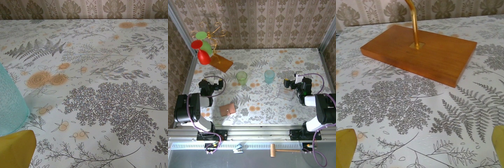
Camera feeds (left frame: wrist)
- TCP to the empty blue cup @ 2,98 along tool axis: 6.1 cm
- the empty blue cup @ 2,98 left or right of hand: left
